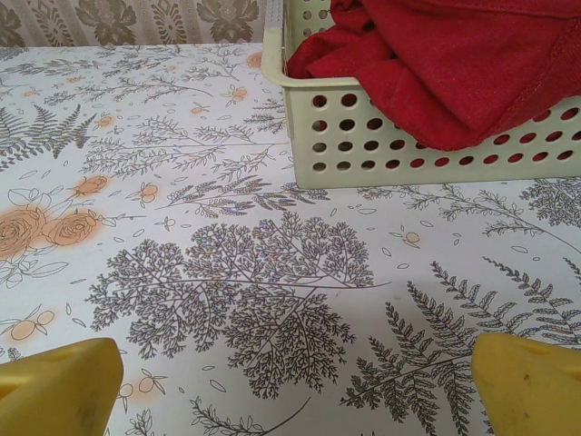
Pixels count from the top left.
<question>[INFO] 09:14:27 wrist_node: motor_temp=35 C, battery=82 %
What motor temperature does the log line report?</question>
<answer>The log line reports a motor temperature of 35 C.</answer>
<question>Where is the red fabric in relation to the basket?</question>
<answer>The red fabric is in the basket and hangs over its rim.</answer>
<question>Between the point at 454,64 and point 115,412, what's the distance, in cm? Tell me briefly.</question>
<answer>The point at 454,64 and point 115,412 are 20.1 centimeters apart.</answer>
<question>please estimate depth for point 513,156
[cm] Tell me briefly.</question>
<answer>Along the camera's viewing axis, point 513,156 is 21.8 centimeters out.</answer>
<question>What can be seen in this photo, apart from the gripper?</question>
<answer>A pale plastic basket, some red cloth and a surface covered with a plant-patterned print are in view.</answer>
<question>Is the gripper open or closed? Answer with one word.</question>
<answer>Open</answer>
